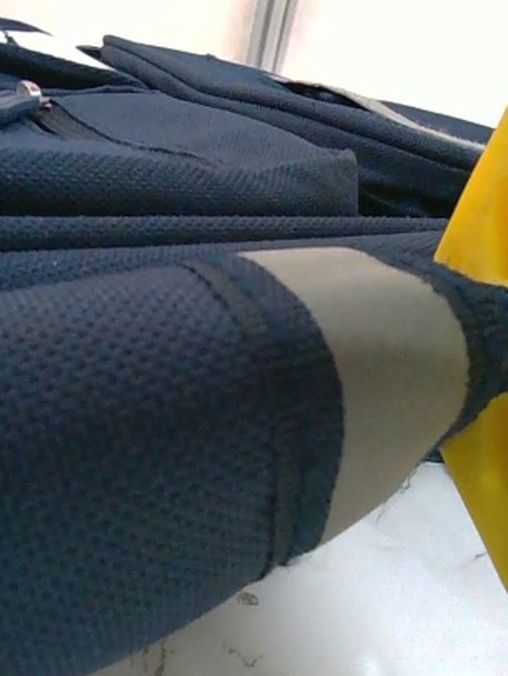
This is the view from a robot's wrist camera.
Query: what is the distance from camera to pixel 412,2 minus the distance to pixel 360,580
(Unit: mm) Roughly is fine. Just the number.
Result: 544
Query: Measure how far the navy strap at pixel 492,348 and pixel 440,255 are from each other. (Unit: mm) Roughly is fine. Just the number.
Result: 27
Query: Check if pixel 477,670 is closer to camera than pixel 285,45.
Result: yes
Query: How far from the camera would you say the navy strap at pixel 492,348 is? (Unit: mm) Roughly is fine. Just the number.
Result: 58
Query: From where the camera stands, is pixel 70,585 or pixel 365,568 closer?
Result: pixel 70,585
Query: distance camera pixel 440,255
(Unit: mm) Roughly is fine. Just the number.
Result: 82
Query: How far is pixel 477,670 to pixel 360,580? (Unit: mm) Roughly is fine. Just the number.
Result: 32
